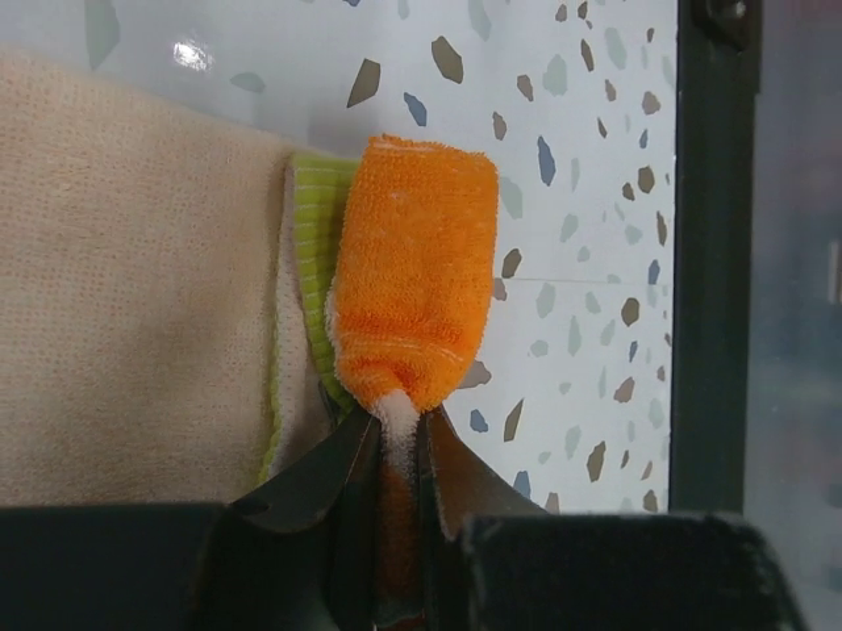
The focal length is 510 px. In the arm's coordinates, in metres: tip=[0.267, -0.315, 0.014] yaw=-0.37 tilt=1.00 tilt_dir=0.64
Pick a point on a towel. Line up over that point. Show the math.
Towel: pixel (411, 295)
Where the gripper would land: (374, 396)
Offset right in the image ~ -0.013 m (measured parallel to the ground, though from here the point appears right of the landing spot)
Offset up in the image ~ 0.031 m
Image right, in the arm's axes = (cos(yaw), sin(yaw)) = (cos(-0.37), sin(-0.37)) = (0.932, -0.362)
Image up, in the arm's axes = (-sin(yaw), cos(yaw)) = (0.362, 0.932)
Move = offset right * image right + offset up * image up = -0.013 * (0.932, -0.362) + 0.031 * (0.362, 0.932) = (-0.001, 0.034) m
Goal = tip + move = (0.267, -0.315) + (-0.001, 0.034) = (0.266, -0.281) m
Length of the move = sqrt((-0.001)**2 + 0.034**2) = 0.034 m
Lined up to begin with (within 0.02 m)? 0.034 >= 0.02, so no
